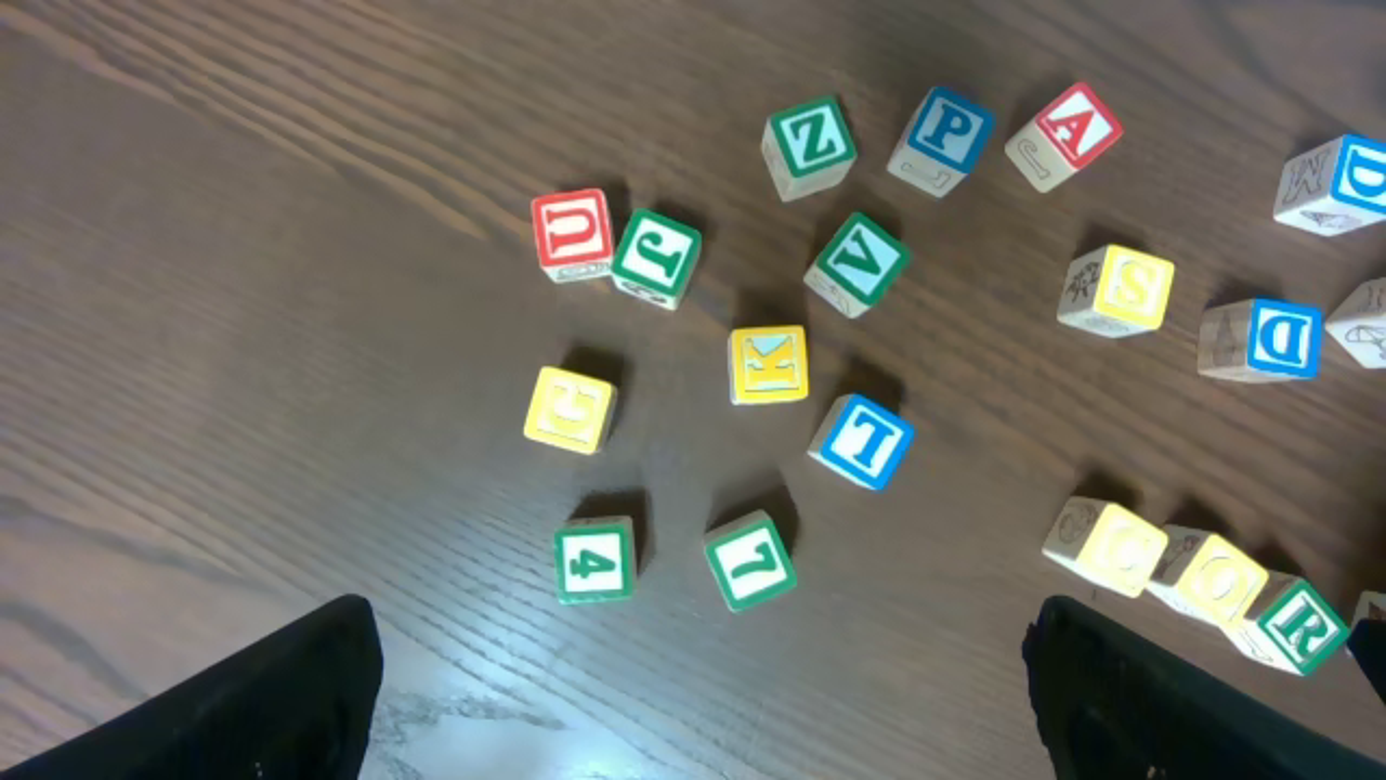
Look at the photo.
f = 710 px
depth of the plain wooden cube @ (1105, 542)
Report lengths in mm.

around 286 millimetres

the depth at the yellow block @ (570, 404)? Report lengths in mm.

around 285 millimetres

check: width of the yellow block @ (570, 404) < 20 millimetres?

no

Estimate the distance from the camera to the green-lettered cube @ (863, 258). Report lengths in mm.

around 292 millimetres

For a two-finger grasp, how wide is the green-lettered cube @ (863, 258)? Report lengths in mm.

around 30 millimetres

